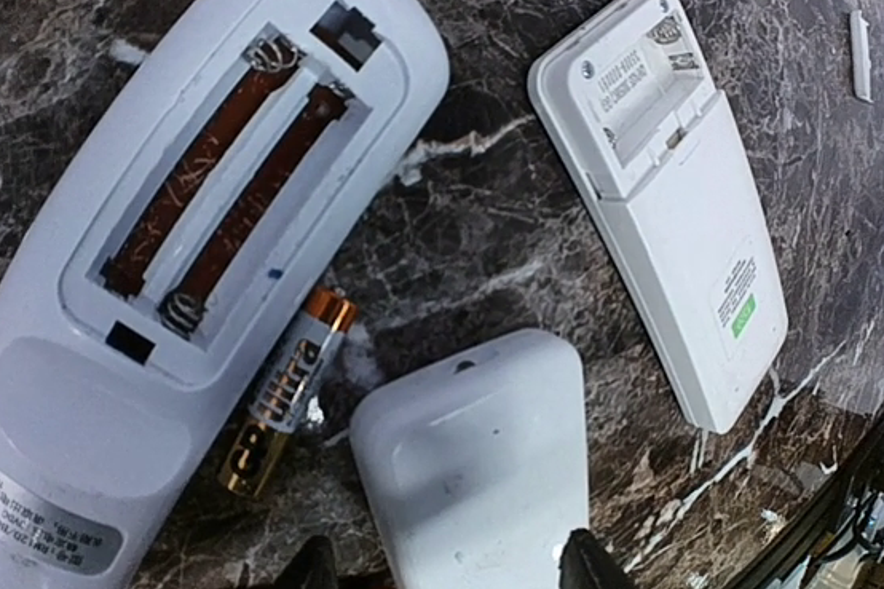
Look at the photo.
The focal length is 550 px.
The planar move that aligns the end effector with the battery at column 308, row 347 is 1.0 inches to the left and 1.4 inches up.
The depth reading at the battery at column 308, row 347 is 3.7 inches.
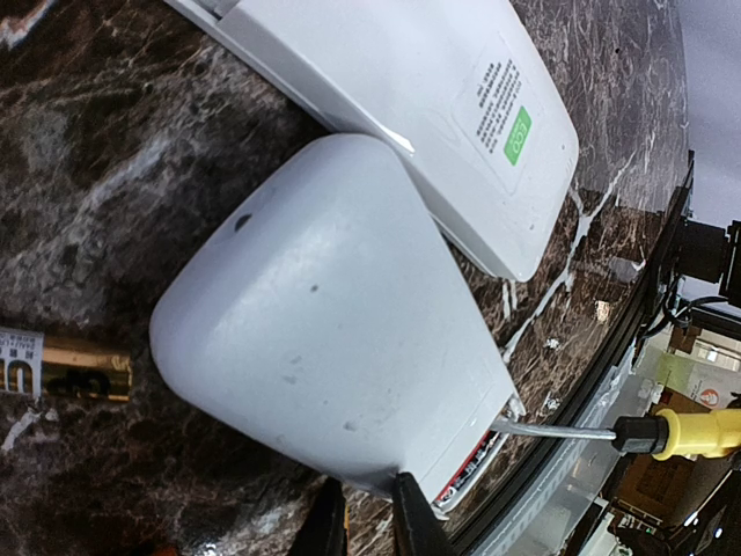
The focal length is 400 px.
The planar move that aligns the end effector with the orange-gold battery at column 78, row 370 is 1.8 inches to the left and 2.2 inches up.
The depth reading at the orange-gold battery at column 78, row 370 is 1.9 inches.
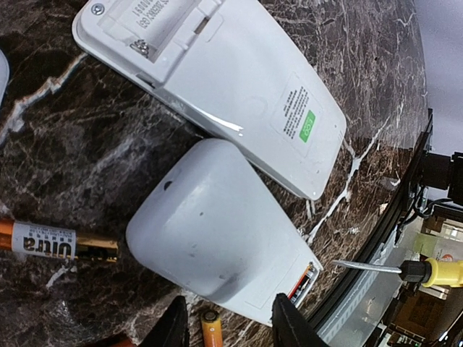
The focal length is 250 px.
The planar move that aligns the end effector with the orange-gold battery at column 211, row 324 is 0.4 inches to the left and 1.1 inches down.
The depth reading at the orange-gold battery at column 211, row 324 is 4.4 inches.
